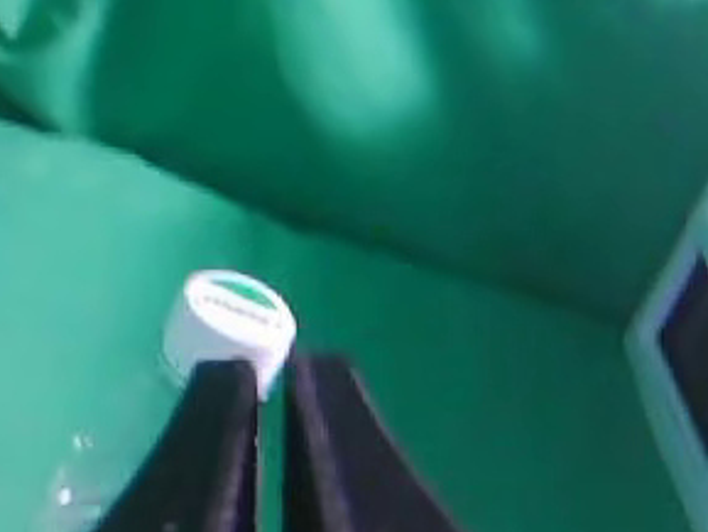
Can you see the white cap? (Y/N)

Y

